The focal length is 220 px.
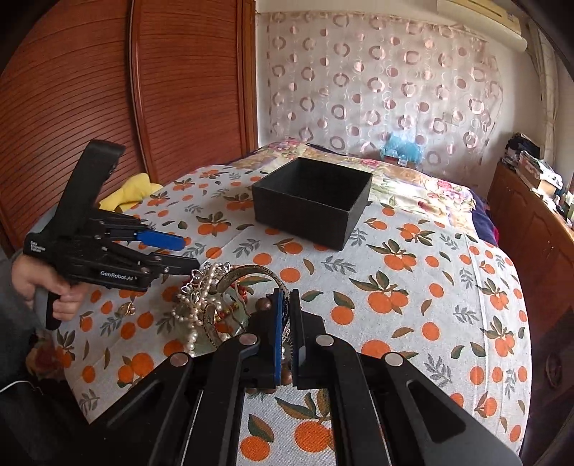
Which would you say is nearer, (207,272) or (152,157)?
(207,272)

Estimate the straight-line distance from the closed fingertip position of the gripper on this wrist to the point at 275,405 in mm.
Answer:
86

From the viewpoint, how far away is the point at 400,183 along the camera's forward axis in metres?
1.087

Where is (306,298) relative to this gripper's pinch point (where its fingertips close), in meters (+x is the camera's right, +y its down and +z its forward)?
(0.019, 0.018, 0.081)

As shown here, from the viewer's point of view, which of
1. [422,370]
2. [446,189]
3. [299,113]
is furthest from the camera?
[299,113]

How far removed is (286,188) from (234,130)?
1.109m

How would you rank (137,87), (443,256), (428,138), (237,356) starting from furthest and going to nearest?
1. (428,138)
2. (137,87)
3. (443,256)
4. (237,356)

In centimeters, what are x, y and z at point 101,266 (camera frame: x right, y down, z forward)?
(-13.2, 1.8, 11.6)

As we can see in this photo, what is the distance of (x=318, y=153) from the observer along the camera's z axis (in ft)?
4.491

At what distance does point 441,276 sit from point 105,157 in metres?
0.351

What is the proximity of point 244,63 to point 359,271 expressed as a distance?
4.621 feet

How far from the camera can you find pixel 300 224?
266mm

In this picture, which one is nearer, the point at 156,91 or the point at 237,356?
the point at 237,356

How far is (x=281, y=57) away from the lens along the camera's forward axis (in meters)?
1.617

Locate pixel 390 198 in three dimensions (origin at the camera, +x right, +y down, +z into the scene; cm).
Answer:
(49.4, -20.8, 95.3)

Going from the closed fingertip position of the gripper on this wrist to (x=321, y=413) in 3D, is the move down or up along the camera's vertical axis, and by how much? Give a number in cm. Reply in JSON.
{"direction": "down", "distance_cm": 9.0}

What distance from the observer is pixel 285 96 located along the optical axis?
1.886m

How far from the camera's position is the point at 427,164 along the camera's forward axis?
1625mm

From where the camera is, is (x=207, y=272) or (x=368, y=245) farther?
(x=368, y=245)

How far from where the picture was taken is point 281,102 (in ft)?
6.365

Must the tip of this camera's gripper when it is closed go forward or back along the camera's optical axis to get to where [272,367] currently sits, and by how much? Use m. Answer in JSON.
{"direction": "back", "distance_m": 0.060}

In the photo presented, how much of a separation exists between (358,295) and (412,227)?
0.530 ft

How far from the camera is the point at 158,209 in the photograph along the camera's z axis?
34.7 centimetres

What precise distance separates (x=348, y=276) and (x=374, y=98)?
198.3cm

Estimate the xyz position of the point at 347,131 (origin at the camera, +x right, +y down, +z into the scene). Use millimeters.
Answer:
(574, -1039, 1850)

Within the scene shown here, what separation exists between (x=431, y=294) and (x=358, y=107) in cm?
199.6

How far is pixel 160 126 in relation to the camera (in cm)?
76.5
